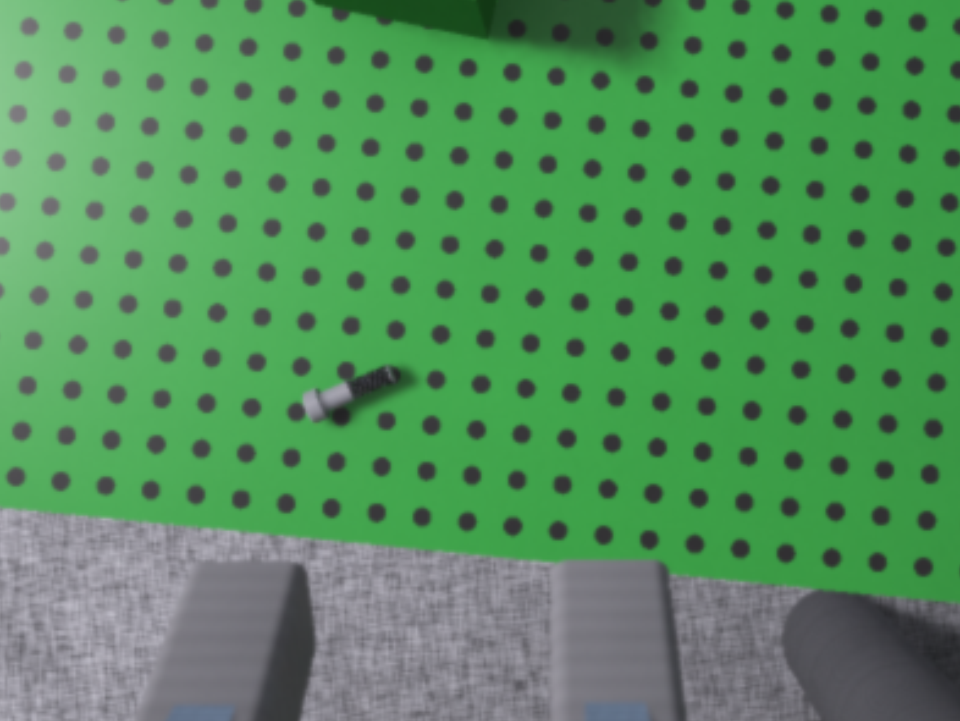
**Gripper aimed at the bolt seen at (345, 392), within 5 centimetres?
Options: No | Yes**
No

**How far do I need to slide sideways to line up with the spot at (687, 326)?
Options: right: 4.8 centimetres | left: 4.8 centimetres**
right: 4.8 centimetres

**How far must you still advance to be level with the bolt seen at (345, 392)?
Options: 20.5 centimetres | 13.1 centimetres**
20.5 centimetres

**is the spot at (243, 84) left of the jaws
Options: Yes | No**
Yes

